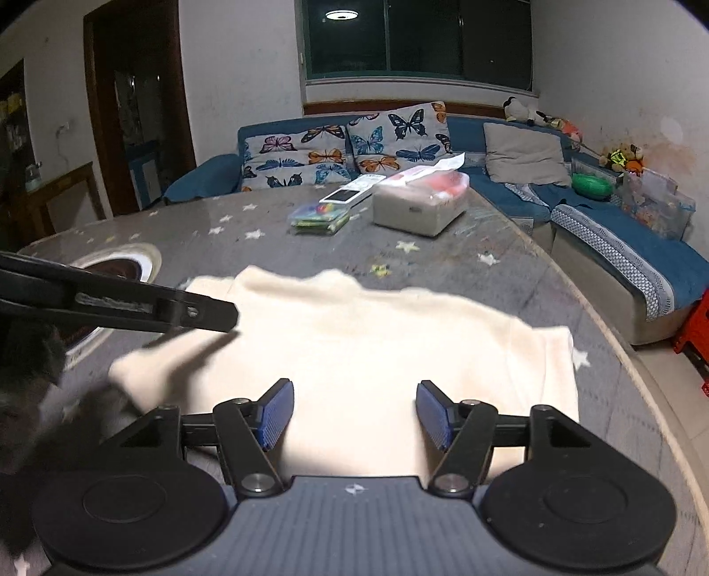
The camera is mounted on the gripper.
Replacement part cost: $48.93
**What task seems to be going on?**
Handling or folding a cream cloth

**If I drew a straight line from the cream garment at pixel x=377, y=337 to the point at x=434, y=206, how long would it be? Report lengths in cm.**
20.7 cm

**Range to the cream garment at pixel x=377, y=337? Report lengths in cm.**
20.3 cm

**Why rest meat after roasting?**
Resting lets the juices redistribute, so the meat stays moist when sliced.

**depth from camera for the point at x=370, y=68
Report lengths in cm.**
223.7 cm

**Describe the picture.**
A gripper is held over a cream cloth on a grey table with white stars, with a blue sofa and butterfly-patterned cushions in the background.

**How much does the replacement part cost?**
$48.93

